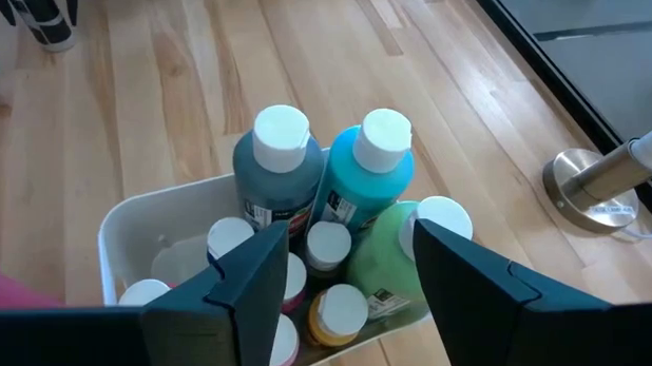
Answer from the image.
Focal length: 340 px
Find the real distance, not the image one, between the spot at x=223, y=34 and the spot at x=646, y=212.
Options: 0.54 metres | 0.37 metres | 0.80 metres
0.54 metres
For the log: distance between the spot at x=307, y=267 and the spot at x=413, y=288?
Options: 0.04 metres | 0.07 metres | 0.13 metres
0.07 metres
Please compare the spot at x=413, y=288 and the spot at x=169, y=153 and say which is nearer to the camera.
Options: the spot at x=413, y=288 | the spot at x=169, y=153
the spot at x=413, y=288
